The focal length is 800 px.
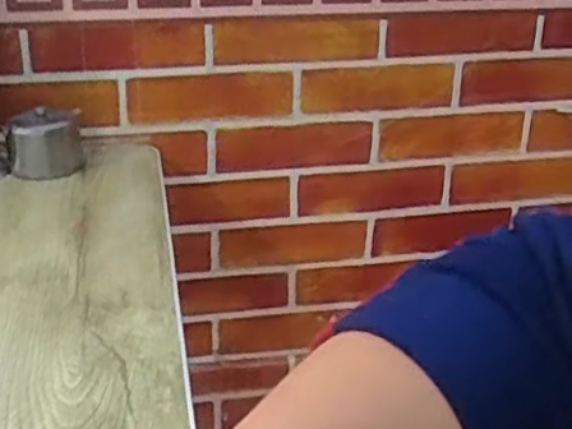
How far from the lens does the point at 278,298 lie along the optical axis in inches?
45.69

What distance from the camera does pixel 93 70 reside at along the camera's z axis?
93.3 centimetres

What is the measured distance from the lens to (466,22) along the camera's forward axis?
3.343ft

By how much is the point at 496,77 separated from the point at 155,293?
0.640 m

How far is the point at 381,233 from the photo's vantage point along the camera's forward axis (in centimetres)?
115.6

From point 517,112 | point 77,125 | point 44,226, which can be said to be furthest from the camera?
point 517,112

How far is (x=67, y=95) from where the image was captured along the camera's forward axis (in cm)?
95.1

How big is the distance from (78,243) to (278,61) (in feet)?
1.277

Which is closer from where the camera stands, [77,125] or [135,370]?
[135,370]

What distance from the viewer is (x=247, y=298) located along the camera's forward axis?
114.7 cm

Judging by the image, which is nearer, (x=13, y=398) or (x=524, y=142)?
(x=13, y=398)

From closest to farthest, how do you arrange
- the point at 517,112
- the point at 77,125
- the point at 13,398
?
the point at 13,398 → the point at 77,125 → the point at 517,112

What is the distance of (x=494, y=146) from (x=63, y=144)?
0.590 m

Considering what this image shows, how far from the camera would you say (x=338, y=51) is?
3.240ft

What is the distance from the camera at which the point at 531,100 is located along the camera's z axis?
43.34 inches

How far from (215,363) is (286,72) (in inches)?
17.67

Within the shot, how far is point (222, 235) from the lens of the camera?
42.84 inches

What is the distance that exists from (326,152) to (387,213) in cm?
14.3

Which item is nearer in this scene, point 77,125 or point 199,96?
point 77,125

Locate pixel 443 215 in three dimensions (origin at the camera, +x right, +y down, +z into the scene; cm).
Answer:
(22.8, 0.1, 116.8)

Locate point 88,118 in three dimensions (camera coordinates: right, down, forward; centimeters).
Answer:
(-24.5, -12.0, 97.8)

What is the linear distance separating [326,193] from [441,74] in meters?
0.219

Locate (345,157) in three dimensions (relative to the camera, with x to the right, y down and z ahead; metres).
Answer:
(0.079, -0.076, 1.074)
